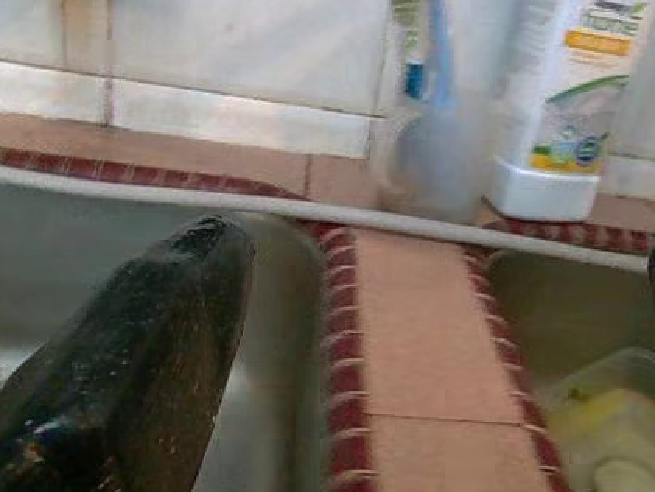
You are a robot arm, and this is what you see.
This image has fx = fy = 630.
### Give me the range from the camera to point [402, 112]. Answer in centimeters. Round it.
36 centimeters

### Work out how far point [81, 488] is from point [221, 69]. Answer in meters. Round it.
0.42 meters

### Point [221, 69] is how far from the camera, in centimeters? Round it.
45 centimeters

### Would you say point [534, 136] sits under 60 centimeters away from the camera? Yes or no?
yes

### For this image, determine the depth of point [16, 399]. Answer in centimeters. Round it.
6 centimeters

